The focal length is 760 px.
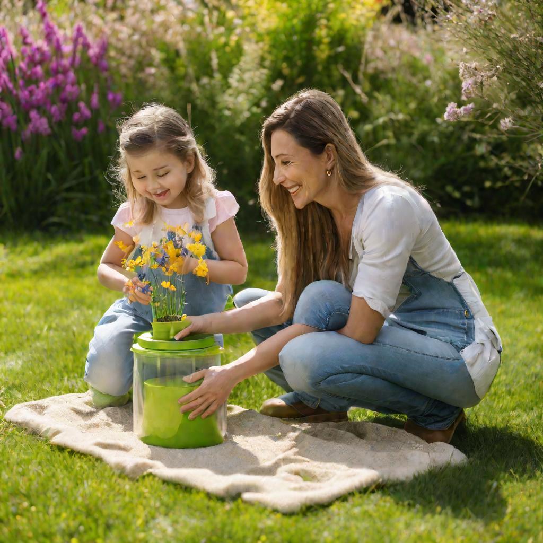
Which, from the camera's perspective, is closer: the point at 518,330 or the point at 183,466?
the point at 183,466

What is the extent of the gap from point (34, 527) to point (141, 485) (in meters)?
0.37

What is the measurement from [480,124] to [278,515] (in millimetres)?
5575

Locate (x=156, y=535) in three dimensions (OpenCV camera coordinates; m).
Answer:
(-0.31, 0.70, 2.01)

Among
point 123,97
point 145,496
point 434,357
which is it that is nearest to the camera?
point 145,496

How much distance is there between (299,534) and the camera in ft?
6.62

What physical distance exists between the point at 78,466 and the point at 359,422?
3.57 feet

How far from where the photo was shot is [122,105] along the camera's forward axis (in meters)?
6.84

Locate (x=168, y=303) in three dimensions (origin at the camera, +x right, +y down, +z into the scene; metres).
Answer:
(-0.38, 0.12, 2.79)

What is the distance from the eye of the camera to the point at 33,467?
242cm

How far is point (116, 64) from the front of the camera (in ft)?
23.5

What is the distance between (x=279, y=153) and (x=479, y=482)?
1307 millimetres

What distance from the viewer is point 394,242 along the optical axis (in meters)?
2.58

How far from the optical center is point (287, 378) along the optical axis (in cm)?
275

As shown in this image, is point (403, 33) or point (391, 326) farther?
point (403, 33)

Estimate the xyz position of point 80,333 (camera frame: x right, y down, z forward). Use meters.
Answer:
(-1.02, 0.33, 4.04)

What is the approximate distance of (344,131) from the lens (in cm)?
277

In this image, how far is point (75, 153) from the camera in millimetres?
6766

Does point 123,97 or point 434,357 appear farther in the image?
point 123,97

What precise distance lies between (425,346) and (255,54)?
4785mm

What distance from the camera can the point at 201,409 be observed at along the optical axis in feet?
8.73

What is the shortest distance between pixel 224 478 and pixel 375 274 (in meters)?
0.83

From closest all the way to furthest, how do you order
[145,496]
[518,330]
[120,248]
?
[145,496]
[120,248]
[518,330]
